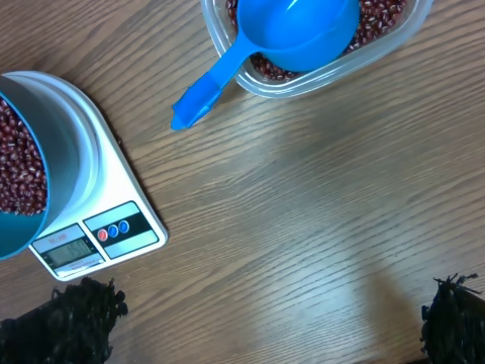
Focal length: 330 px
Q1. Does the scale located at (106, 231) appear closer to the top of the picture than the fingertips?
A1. Yep.

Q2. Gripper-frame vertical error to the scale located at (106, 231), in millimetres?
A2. Move the gripper 127 millimetres down.

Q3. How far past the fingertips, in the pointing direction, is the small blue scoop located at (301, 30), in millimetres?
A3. Around 183 millimetres to go.

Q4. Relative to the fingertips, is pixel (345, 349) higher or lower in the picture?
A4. Pixel (345, 349) is lower in the picture.

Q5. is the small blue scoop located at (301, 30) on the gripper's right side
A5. yep

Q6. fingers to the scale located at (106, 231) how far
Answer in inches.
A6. Approximately 12.6 inches.

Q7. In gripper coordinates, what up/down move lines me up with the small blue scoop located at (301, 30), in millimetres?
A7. Move the gripper 71 millimetres up.

